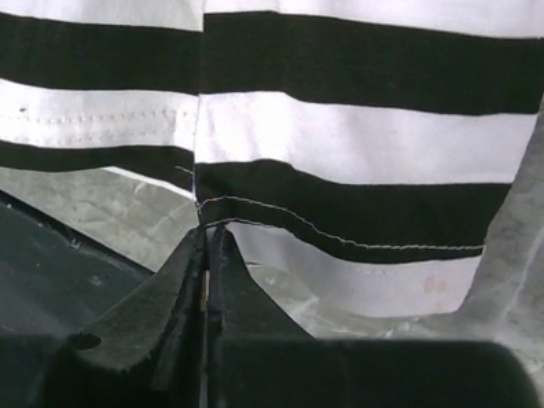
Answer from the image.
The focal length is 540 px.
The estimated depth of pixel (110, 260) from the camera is 21.1 centimeters.
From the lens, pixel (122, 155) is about 16.5 centimeters away.
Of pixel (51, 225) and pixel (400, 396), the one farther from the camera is pixel (51, 225).
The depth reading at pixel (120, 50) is 15.0 centimeters.
